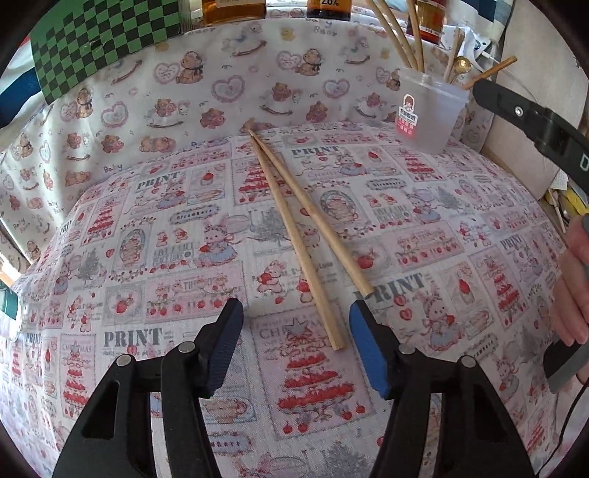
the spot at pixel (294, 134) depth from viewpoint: 24.7 centimeters
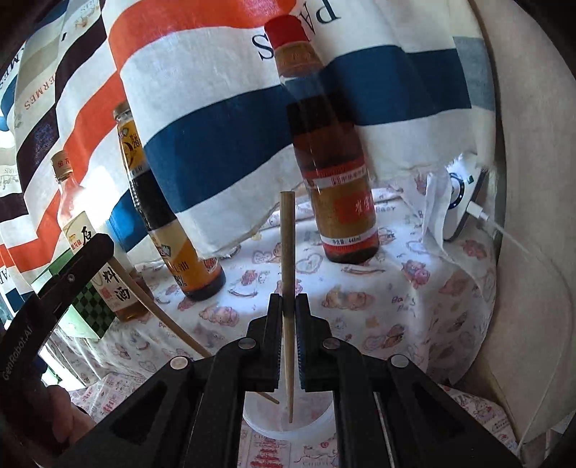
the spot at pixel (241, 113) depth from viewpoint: 15.0 centimeters
